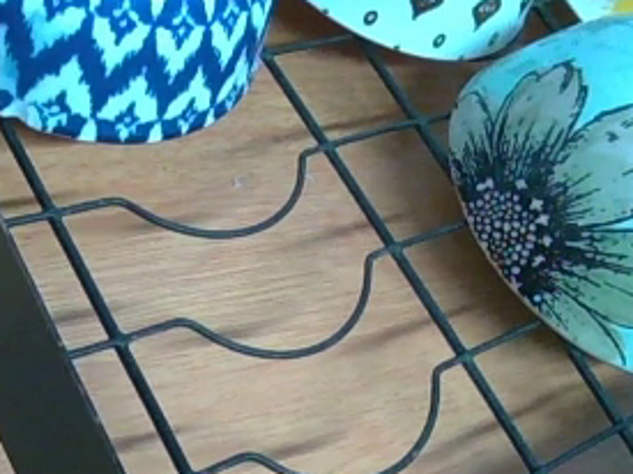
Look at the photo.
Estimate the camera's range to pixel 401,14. The range from the camera to pixel 401,14 is 291 mm.
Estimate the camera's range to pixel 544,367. The range from the camera to pixel 544,367 is 296 mm.
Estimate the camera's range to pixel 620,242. The range from the camera to pixel 620,242 is 254 mm.
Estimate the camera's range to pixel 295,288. The range from the camera to pixel 295,288 is 265 mm.
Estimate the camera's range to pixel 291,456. The range from the camera to pixel 291,456 is 234 mm.
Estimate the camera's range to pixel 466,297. The range from the camera to pixel 466,297 is 296 mm.
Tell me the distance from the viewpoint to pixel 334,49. The estimated depth of pixel 334,49 from the camera is 327 mm.
